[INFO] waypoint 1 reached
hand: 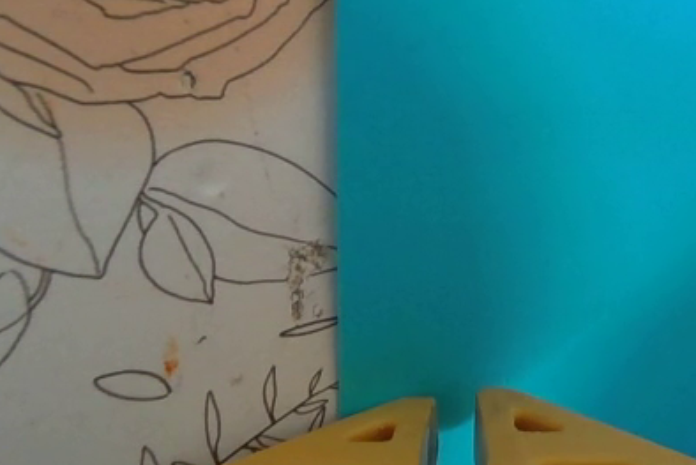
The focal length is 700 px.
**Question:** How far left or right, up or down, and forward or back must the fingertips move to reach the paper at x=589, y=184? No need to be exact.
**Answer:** Right: 1 inch, up: 1 inch, forward: 1 inch

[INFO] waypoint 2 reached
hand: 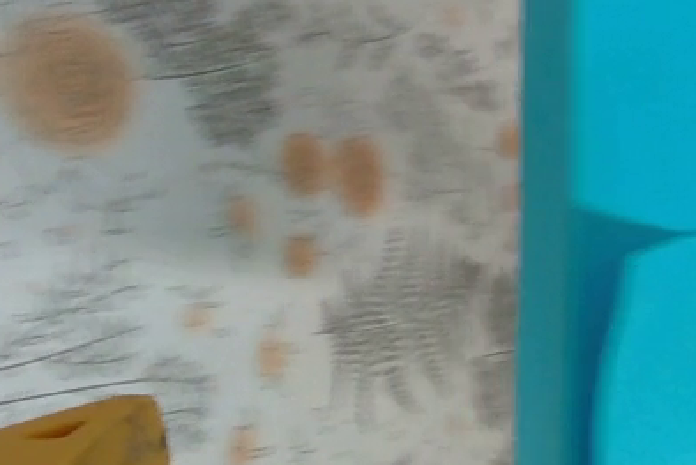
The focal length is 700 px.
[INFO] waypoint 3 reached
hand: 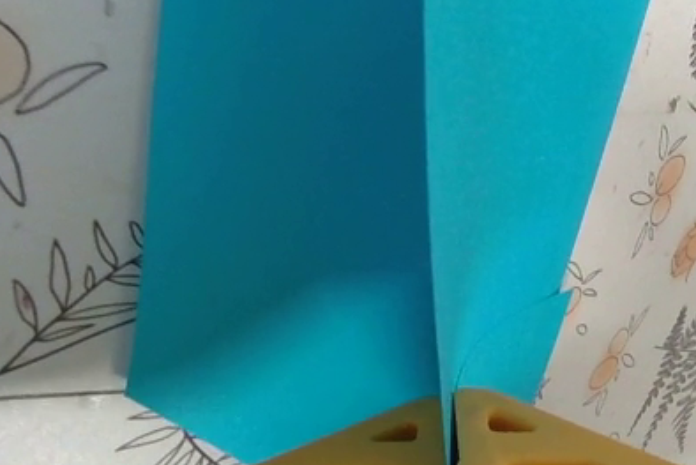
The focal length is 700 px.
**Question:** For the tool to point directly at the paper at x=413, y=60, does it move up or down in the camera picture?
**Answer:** Up

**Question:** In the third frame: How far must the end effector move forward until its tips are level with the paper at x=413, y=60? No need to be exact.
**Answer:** Approx. 1 inch

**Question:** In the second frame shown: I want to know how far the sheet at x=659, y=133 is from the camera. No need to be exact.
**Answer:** Approx. 6 inches

